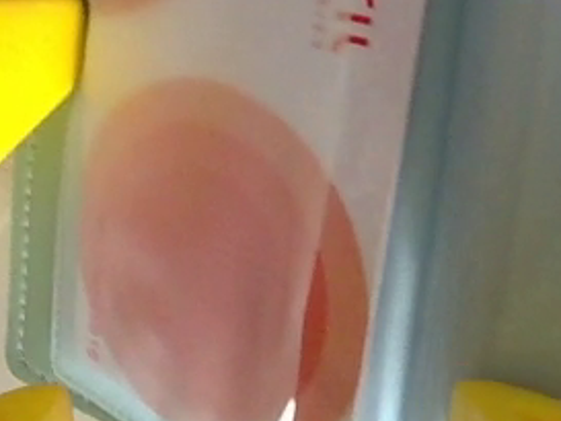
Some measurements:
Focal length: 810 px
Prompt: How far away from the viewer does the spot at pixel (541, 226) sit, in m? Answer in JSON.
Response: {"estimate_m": 0.090}

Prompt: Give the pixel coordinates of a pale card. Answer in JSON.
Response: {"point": [214, 161]}

